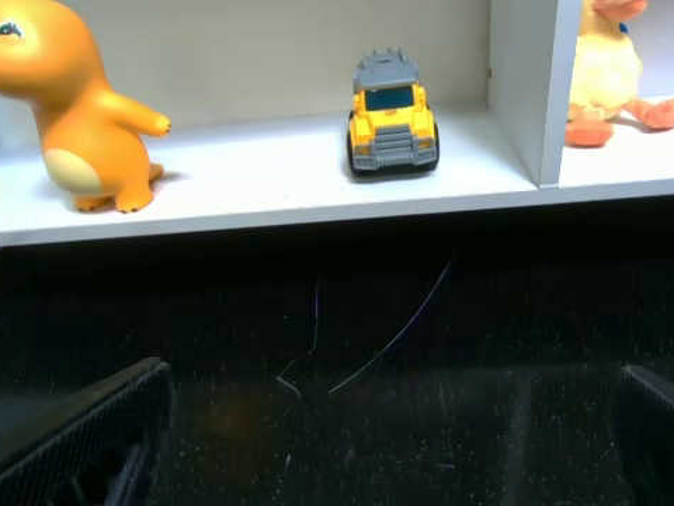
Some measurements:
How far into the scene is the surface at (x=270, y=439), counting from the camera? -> 27.0 cm
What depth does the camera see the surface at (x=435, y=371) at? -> 29.5 cm
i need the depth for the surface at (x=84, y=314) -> 40.3 cm
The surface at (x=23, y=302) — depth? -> 43.2 cm
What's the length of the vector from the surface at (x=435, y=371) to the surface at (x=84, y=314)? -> 30.2 cm
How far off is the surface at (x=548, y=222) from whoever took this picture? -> 42.8 cm
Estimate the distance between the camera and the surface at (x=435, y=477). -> 23.6 cm
